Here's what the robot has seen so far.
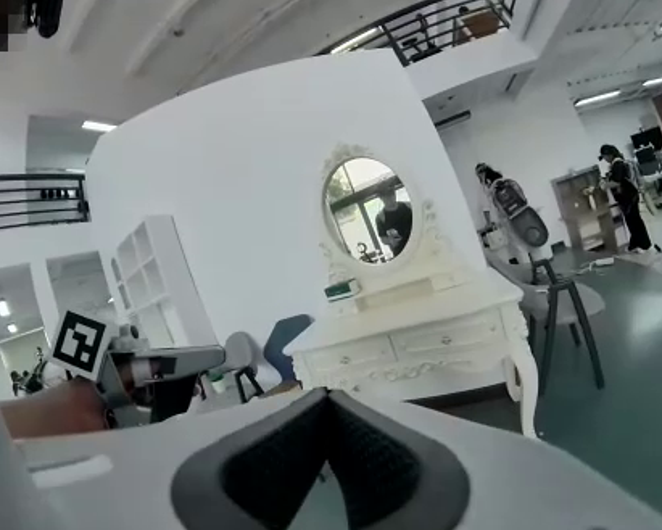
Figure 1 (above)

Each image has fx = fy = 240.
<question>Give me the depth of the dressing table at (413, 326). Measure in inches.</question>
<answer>31.8 inches.</answer>
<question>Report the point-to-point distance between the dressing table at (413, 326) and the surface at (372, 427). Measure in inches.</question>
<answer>31.4 inches.</answer>
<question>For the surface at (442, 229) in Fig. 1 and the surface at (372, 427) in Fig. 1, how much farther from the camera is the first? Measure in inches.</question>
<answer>40.1 inches.</answer>
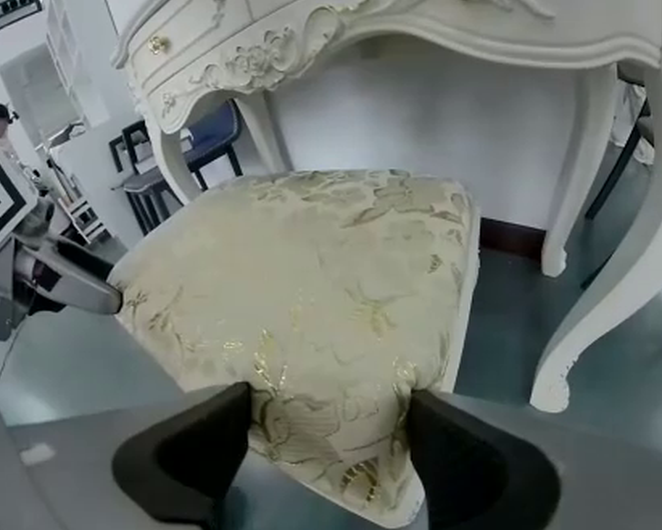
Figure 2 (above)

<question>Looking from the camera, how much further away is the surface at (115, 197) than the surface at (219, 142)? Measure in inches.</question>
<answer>16.2 inches.</answer>
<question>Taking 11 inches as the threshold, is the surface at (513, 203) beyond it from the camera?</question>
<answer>Yes.</answer>
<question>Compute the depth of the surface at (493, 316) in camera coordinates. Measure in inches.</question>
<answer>20.7 inches.</answer>
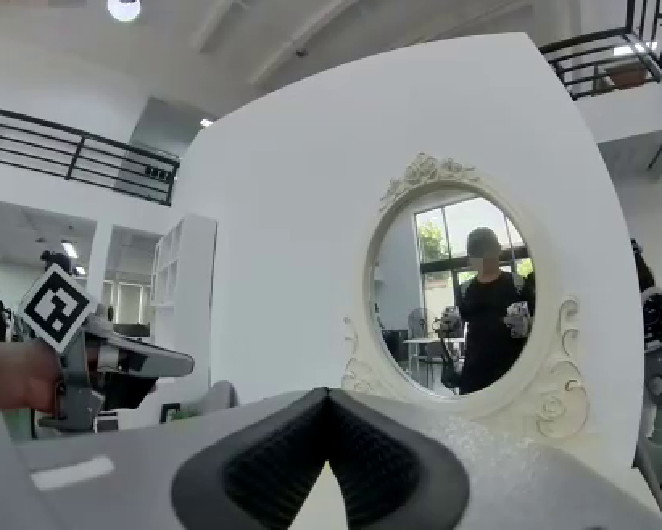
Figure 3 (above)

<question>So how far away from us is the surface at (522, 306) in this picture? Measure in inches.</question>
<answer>17.9 inches.</answer>
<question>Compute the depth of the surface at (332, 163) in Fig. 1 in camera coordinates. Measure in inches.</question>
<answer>48.0 inches.</answer>
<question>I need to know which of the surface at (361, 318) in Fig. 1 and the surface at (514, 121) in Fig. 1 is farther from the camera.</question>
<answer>The surface at (514, 121) in Fig. 1.</answer>
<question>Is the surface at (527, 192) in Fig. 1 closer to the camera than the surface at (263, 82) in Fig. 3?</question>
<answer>Yes.</answer>
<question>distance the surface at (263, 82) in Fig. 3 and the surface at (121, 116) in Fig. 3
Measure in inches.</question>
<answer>110.5 inches.</answer>
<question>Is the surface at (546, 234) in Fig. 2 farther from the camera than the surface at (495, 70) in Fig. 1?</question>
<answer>No.</answer>
